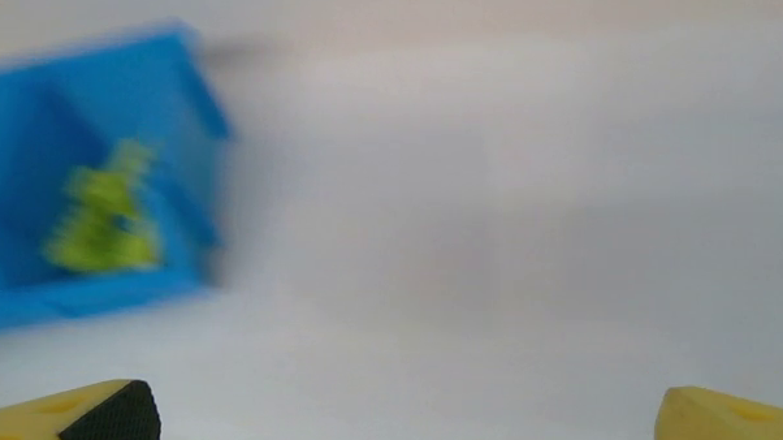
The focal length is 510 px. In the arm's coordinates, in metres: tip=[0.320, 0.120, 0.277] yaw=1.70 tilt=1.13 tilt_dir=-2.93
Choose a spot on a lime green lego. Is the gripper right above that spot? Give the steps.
Lime green lego: pixel (103, 234)
Going straight down, the gripper lands: below the picture
Offset right in the picture ≈ -0.307 m
Offset up in the picture ≈ 0.236 m
Picture right, in the arm's axes = (cos(yaw), sin(yaw)) = (cos(1.70), sin(1.70)) = (-0.129, 0.992)
Picture up, in the arm's axes = (-sin(yaw), cos(yaw)) = (-0.992, -0.129)
Move = offset right · picture right + offset up · picture up = -0.307 · (-0.129, 0.992) + 0.236 · (-0.992, -0.129) = (-0.195, -0.335) m
New position = tip + move = (0.320, 0.120) + (-0.195, -0.335) = (0.125, -0.215) m
Length of the move = √((-0.195)² + (-0.335)²) = 0.388 m
Lined up (within 0.02 m)? 0.388 ≥ 0.02, so no
